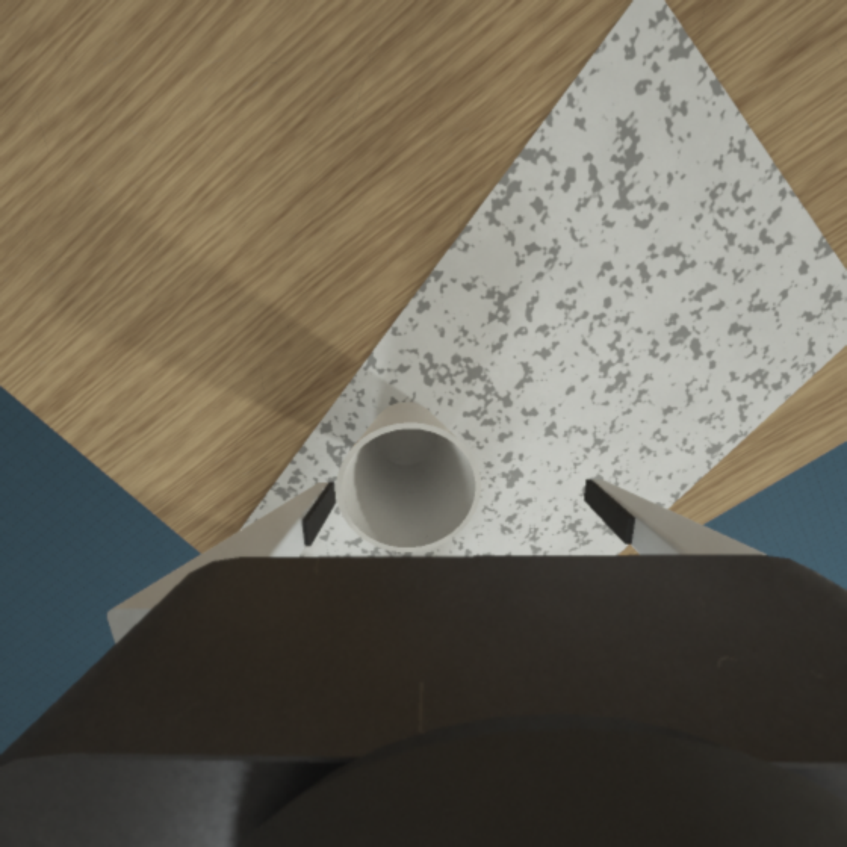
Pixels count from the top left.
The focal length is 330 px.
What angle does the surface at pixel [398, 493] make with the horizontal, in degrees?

Around 82°.

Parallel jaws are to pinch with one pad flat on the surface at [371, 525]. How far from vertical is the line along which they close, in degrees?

Around 82°.

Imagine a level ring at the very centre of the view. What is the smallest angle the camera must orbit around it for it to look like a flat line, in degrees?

Around 72°.

